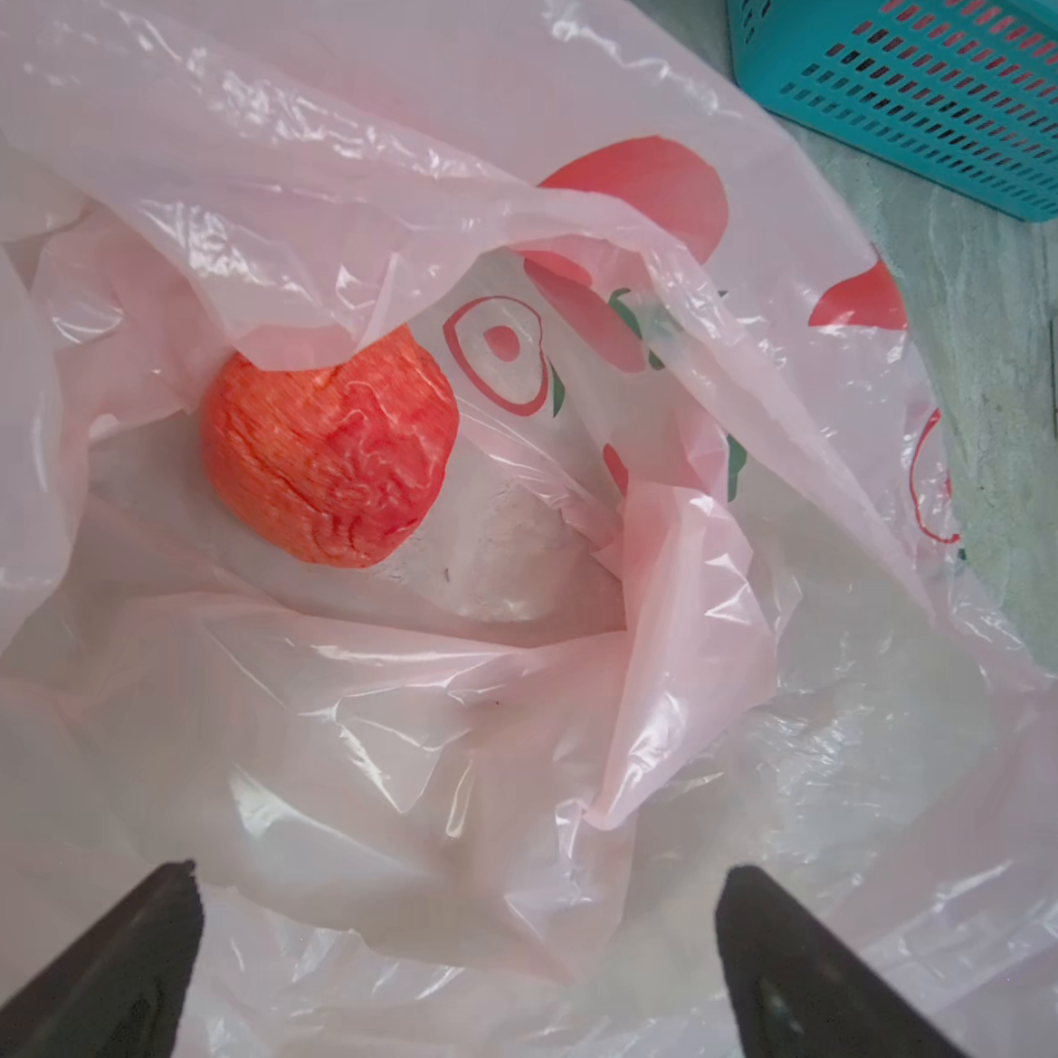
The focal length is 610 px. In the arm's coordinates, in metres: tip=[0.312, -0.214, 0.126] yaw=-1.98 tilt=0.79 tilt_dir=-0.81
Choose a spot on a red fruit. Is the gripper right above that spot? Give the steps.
Red fruit: pixel (327, 457)
Where the gripper would land: (342, 786)
Offset right in the picture ~ -0.018 m
Offset up in the picture ~ 0.081 m
Picture right, in the arm's axes = (cos(yaw), sin(yaw)) = (cos(-1.98), sin(-1.98)) = (-0.398, -0.917)
Picture up, in the arm's axes = (-sin(yaw), cos(yaw)) = (0.917, -0.398)
Move = offset right * picture right + offset up * picture up = -0.018 * (-0.398, -0.917) + 0.081 * (0.917, -0.398) = (0.081, -0.016) m
Target = tip + move = (0.312, -0.214) + (0.081, -0.016) = (0.393, -0.230) m
Length of the move = sqrt(0.081**2 + (-0.016)**2) = 0.083 m
Lined up (within 0.02 m)? 0.083 >= 0.02, so no
